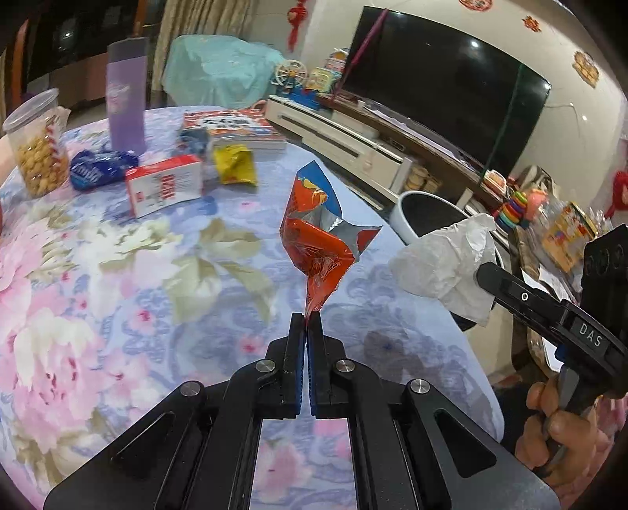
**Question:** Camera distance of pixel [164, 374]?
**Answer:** That's 125 mm.

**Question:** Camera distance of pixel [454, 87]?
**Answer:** That's 836 mm.

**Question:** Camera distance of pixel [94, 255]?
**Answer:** That's 160 mm.

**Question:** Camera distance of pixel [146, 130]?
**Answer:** That's 349 mm.

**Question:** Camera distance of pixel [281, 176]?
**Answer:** That's 321 mm.

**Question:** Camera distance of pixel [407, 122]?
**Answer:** That's 1122 mm.

